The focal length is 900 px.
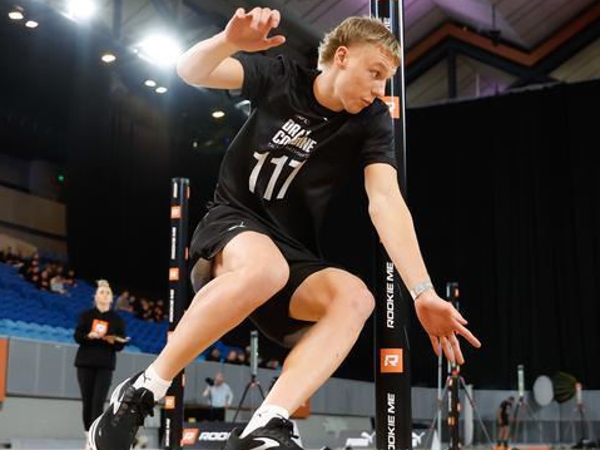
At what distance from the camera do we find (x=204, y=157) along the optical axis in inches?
800

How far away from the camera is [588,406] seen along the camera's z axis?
20060mm

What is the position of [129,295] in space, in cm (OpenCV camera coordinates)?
(-370, 152, 1956)

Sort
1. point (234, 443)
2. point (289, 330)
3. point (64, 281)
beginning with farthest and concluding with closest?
point (64, 281) → point (289, 330) → point (234, 443)

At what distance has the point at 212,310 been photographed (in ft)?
8.58

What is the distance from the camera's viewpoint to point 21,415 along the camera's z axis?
10.5 metres

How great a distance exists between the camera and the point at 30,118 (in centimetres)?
2128

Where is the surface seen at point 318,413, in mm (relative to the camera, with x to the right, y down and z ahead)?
(339, 3394, 16296)

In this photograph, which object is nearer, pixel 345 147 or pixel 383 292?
pixel 345 147

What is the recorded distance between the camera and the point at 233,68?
287 centimetres

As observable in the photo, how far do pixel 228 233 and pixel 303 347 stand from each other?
0.42 m

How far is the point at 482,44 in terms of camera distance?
22792 mm

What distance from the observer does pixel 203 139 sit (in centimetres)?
2023

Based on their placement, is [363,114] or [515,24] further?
[515,24]

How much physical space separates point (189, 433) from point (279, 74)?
7605 mm

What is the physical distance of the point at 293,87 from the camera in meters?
2.98

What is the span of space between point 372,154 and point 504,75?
21.1 m

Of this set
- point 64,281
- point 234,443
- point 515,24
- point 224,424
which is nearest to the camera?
point 234,443

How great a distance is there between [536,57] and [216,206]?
68.9 ft

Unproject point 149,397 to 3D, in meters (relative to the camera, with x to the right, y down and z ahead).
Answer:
(-0.44, 0.50, 2.62)

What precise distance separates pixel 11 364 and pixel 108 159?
8614mm

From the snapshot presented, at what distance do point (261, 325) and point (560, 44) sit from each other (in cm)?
2095

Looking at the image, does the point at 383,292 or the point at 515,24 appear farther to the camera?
the point at 515,24
